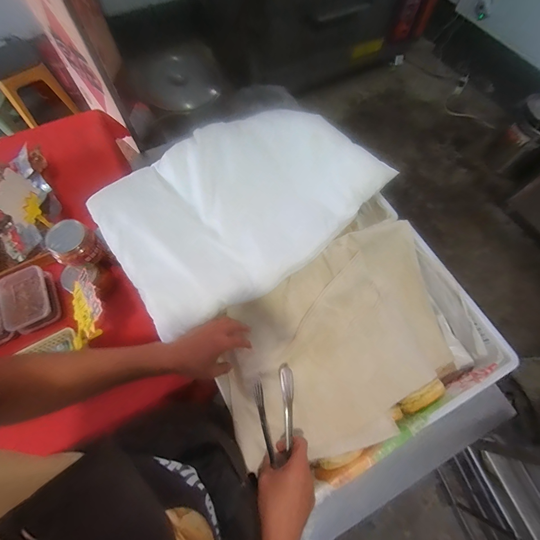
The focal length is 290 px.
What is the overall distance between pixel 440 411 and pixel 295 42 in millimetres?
2399

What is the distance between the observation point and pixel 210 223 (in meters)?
0.69

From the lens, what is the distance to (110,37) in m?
2.03

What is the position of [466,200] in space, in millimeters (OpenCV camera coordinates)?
(1355, -482, 1978)

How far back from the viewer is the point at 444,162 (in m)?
2.10

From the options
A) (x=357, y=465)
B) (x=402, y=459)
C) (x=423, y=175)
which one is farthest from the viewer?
(x=423, y=175)

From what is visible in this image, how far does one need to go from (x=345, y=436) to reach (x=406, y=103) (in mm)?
2334

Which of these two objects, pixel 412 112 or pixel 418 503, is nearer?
pixel 418 503

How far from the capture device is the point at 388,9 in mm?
2016

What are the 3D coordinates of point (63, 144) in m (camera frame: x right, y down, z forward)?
(-0.835, -0.510, 1.160)

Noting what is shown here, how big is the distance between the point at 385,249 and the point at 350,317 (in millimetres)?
208

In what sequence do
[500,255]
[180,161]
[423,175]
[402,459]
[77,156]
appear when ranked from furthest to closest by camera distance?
[423,175] → [500,255] → [77,156] → [180,161] → [402,459]

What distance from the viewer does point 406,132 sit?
79.66 inches

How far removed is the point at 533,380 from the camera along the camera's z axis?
101.5 cm

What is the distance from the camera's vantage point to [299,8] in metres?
1.87

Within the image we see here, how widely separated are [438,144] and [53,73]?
2833 mm

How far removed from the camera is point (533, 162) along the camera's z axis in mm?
2073

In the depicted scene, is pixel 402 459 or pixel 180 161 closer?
pixel 402 459

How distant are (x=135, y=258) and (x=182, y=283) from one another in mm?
127

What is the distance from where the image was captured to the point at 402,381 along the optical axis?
1.975ft

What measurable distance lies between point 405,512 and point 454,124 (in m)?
2.54

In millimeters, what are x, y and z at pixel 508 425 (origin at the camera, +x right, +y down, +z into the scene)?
(804, 523, 965)

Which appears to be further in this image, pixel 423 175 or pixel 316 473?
pixel 423 175
